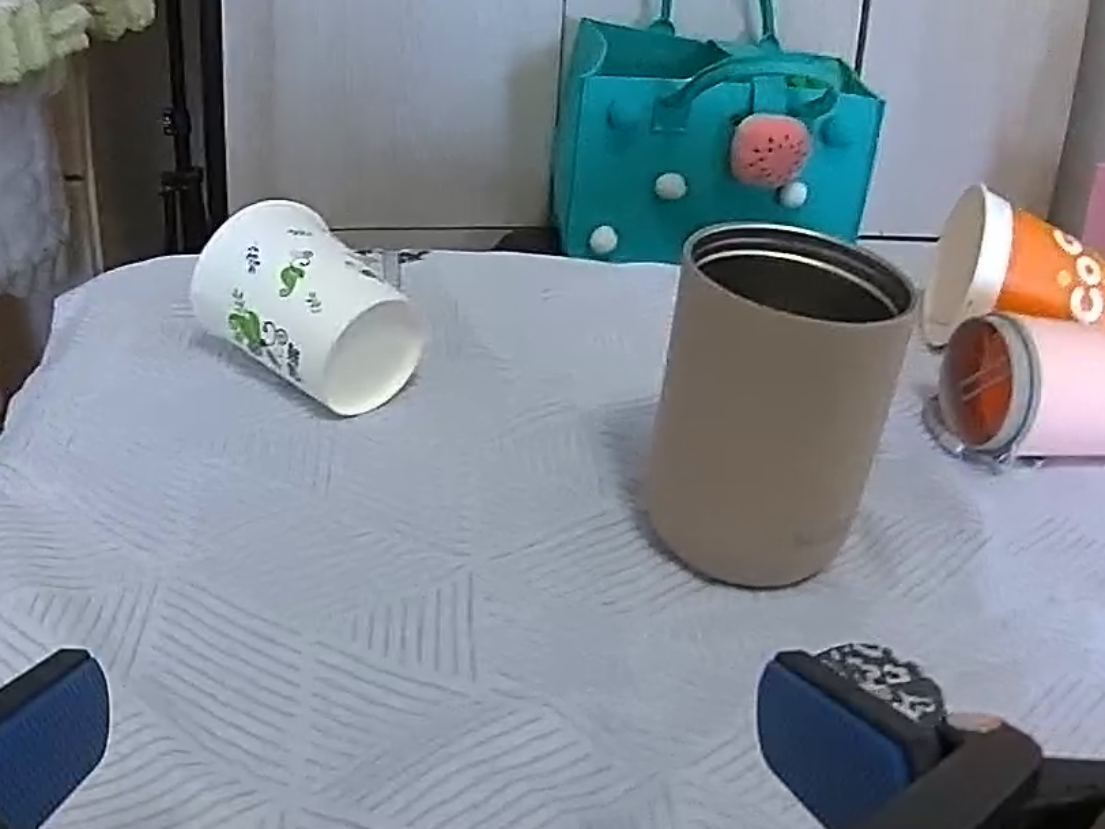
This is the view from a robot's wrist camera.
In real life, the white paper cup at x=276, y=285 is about 9.9cm long.
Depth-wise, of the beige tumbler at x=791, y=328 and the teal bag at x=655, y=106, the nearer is the beige tumbler.
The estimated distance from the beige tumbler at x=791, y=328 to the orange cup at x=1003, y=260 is 25.7cm.
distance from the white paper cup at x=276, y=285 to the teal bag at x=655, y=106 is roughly 55.7cm
